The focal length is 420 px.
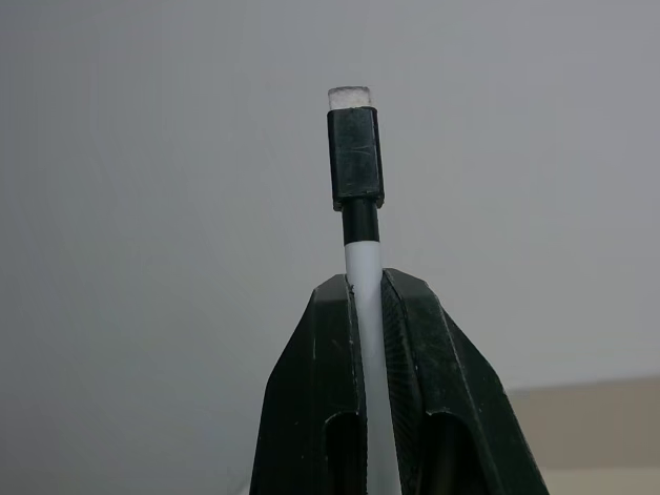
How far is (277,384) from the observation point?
65 mm

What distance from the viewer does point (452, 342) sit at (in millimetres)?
68

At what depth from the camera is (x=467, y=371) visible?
0.063 metres

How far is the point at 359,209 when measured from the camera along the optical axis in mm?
102

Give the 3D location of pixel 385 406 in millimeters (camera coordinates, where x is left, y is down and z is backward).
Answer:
(-11, 32, -83)

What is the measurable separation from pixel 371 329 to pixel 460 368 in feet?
0.093

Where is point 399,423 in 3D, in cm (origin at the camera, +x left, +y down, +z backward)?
(-1.2, 3.0, -6.9)

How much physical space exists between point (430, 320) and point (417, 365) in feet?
0.034

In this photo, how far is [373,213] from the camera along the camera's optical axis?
103mm

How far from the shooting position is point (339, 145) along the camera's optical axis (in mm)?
107

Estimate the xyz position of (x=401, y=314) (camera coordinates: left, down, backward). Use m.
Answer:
(-0.013, 0.012, -0.074)

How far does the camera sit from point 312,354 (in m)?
0.067

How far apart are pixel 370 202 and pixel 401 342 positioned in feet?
0.147

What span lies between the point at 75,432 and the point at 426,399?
1.041 metres

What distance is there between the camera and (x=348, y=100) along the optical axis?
11.1cm

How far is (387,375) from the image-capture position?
82 millimetres

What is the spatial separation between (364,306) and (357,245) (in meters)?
0.015
